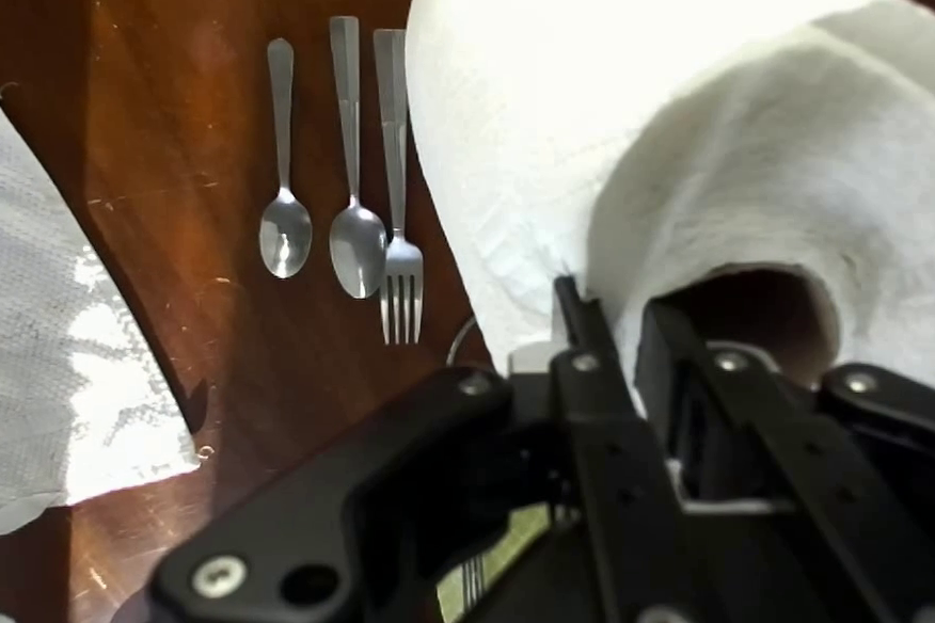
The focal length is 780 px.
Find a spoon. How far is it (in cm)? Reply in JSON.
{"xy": [285, 224], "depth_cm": 45.2}
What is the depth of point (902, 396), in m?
0.117
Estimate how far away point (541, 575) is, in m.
0.086
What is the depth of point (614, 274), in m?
0.156
